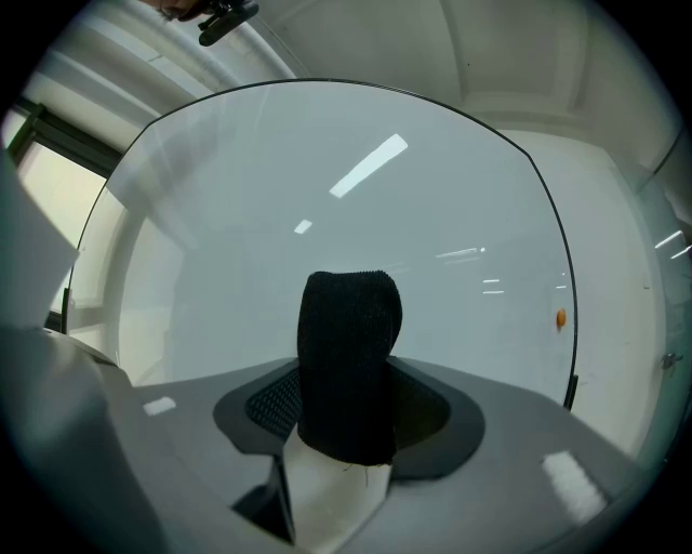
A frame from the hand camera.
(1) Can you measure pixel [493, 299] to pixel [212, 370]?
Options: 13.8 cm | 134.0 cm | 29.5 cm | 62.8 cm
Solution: 29.5 cm
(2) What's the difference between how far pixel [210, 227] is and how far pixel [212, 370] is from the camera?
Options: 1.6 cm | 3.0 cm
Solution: 3.0 cm
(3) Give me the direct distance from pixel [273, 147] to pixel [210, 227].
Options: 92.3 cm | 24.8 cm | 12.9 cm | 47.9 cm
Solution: 12.9 cm
